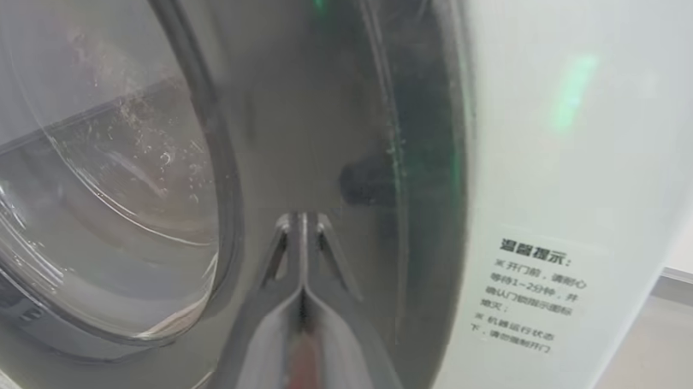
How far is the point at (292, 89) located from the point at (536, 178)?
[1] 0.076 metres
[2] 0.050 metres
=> [1] 0.076 metres
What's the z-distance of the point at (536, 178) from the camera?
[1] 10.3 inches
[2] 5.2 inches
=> [2] 5.2 inches
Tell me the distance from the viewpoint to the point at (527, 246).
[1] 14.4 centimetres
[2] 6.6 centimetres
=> [1] 14.4 centimetres
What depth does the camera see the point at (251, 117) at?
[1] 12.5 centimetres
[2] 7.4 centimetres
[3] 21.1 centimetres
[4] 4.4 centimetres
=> [1] 12.5 centimetres
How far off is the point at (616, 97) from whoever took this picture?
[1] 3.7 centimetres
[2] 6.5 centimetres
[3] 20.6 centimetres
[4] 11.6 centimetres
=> [4] 11.6 centimetres
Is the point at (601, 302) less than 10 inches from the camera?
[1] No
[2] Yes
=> [2] Yes
